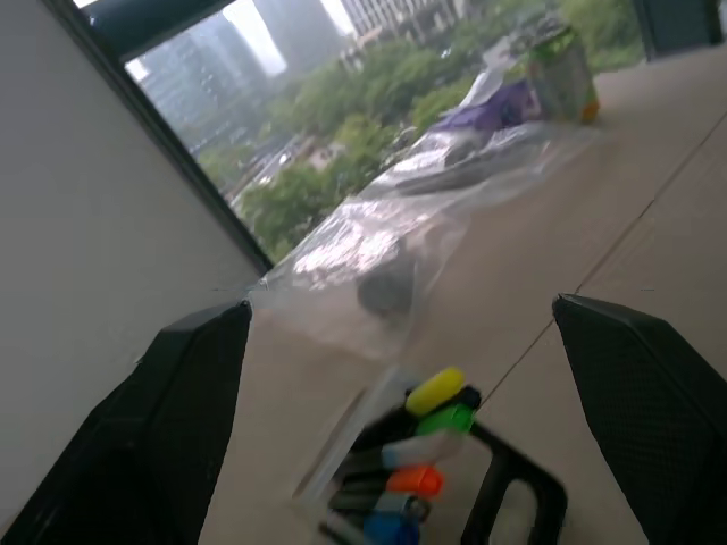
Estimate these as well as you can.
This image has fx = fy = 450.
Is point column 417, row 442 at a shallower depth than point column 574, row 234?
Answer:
yes
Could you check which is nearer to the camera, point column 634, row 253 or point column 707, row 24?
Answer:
It's point column 634, row 253.
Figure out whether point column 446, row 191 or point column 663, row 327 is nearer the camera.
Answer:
It looks like point column 663, row 327 is nearer.
